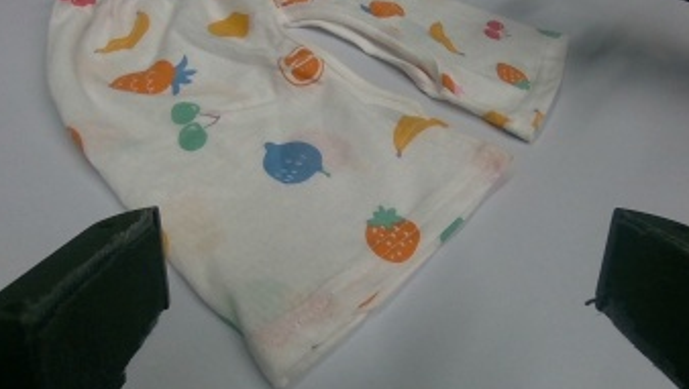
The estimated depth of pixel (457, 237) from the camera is 0.199 m.
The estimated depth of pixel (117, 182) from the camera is 0.186 m.
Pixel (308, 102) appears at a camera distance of 0.240 m.
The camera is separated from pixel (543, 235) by 0.208 m.
